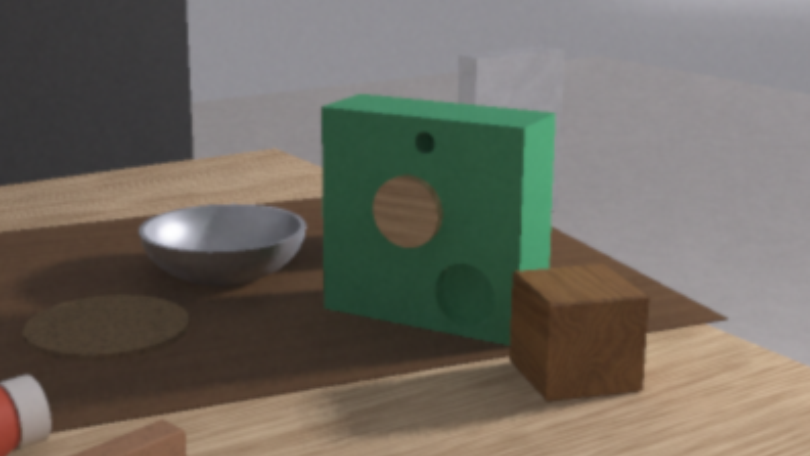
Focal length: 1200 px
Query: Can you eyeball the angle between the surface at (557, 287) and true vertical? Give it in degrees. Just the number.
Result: 90
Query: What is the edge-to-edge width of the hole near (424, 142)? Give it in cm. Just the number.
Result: 1.2
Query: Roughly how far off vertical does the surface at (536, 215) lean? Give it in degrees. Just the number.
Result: 0
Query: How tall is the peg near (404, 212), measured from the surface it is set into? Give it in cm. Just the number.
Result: 0.6
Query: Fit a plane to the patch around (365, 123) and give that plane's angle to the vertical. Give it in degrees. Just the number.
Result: 1
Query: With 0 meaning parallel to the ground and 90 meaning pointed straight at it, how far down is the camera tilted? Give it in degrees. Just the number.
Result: 17
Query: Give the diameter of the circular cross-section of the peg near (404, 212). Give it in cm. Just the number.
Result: 3.9
